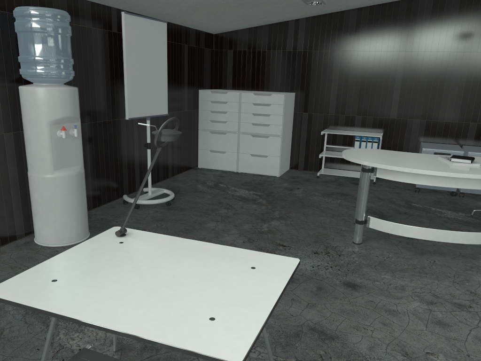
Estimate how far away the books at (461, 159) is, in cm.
339.2
